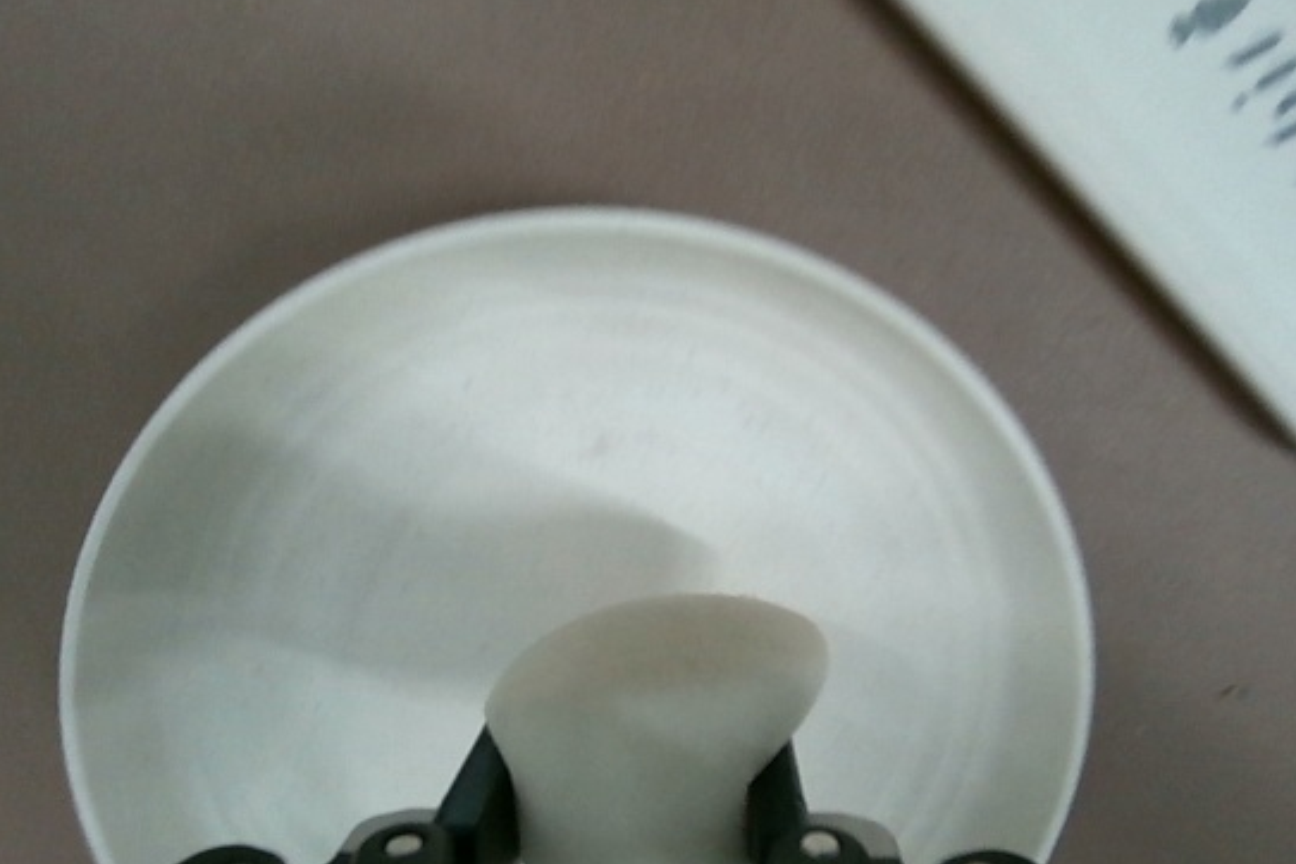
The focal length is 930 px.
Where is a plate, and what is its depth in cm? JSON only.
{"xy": [511, 423], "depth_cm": 17.9}
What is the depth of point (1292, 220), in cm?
18.6
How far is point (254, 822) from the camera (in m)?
0.189
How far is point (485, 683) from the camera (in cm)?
19.3
